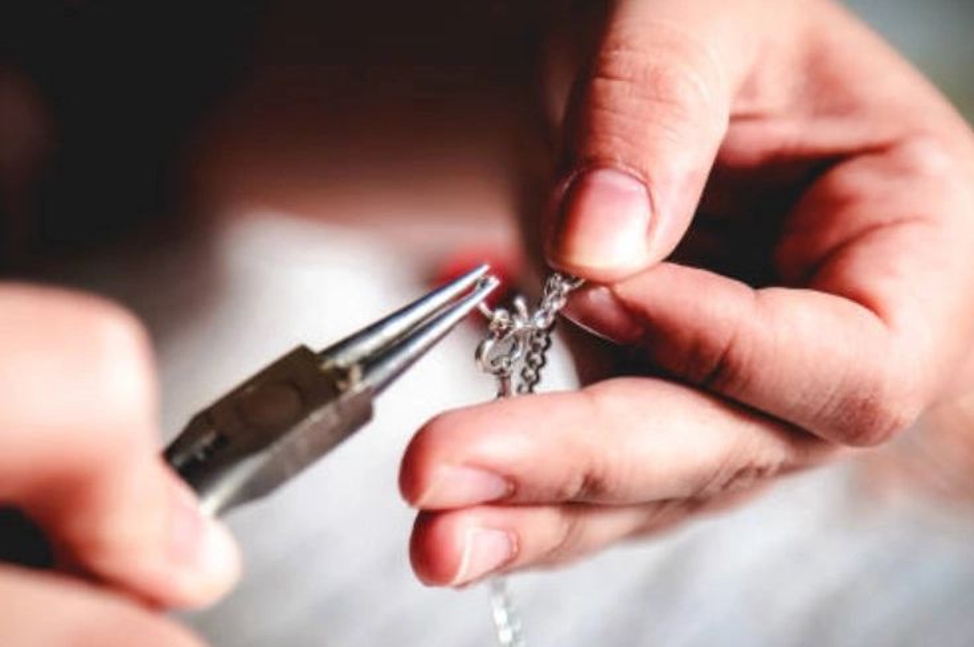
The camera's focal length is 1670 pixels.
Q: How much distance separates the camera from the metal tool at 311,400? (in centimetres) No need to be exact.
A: 24
